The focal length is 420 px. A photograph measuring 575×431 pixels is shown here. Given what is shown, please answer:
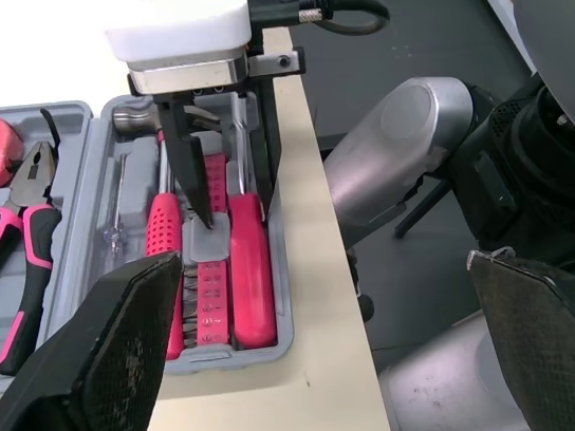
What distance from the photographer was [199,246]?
0.769 ft

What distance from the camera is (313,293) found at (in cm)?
23.2

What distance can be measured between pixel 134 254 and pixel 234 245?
2.29 inches

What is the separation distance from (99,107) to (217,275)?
17.8cm

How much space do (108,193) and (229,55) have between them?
15.4cm

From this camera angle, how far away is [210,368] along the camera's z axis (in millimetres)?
198

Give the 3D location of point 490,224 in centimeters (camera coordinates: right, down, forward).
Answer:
(18.1, 0.8, 36.8)

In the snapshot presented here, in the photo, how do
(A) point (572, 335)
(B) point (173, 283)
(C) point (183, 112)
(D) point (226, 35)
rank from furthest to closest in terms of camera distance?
1. (C) point (183, 112)
2. (D) point (226, 35)
3. (B) point (173, 283)
4. (A) point (572, 335)

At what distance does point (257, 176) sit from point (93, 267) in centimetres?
10.4

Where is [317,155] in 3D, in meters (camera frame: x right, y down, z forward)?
(0.021, -0.040, 0.282)

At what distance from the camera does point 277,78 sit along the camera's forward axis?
0.32 m

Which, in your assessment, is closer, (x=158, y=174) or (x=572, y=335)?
(x=572, y=335)

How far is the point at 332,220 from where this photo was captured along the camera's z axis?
25.6cm

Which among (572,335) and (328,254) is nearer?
(572,335)

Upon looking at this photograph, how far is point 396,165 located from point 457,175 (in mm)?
61

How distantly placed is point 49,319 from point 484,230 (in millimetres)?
349

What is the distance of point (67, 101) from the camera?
0.30m

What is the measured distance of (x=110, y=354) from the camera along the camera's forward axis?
0.202ft

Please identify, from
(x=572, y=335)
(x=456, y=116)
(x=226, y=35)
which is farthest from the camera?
(x=456, y=116)

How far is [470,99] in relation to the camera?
1.329 feet

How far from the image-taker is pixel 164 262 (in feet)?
0.29

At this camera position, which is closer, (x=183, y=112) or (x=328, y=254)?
(x=183, y=112)

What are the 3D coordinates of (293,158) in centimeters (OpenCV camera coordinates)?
(0.4, -3.8, 28.1)
